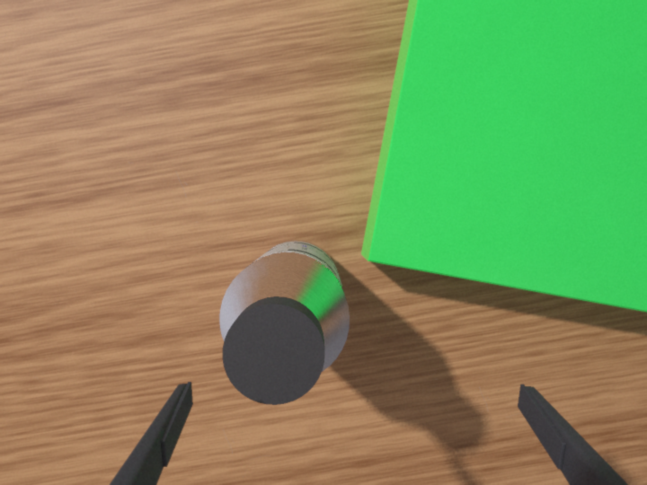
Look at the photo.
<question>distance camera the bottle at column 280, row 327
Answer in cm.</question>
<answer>Its depth is about 14.5 cm.</answer>
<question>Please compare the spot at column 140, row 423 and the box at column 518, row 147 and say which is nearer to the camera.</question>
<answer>Pretty sure it's the box at column 518, row 147.</answer>
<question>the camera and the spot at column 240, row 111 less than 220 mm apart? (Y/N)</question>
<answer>N</answer>
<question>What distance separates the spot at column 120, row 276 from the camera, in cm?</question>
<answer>Maybe 29.9 cm.</answer>
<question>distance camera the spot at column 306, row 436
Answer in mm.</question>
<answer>Maybe 306 mm.</answer>
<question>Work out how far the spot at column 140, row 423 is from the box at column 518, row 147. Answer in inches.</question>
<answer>Looks like 10.6 in.</answer>
